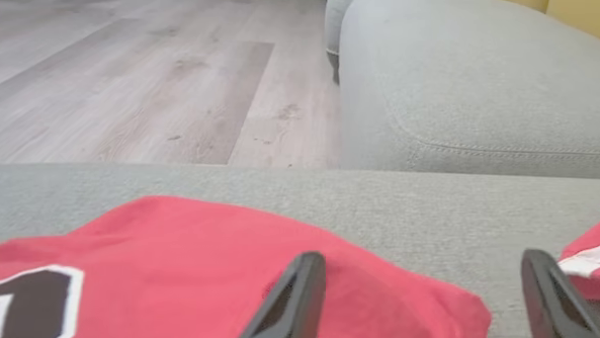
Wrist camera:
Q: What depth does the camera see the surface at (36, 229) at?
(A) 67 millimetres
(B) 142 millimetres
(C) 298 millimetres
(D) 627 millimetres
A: (C)
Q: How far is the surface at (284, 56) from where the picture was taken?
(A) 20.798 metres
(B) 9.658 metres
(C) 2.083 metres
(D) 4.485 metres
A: (C)
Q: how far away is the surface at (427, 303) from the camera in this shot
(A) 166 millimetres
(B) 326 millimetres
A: (A)
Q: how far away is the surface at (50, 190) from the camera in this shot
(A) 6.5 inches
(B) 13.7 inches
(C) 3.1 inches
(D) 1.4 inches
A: (B)
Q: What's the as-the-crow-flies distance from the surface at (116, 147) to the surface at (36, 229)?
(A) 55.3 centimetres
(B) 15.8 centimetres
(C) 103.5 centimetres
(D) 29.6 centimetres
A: (C)
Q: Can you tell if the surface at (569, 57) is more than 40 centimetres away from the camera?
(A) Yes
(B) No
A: (A)
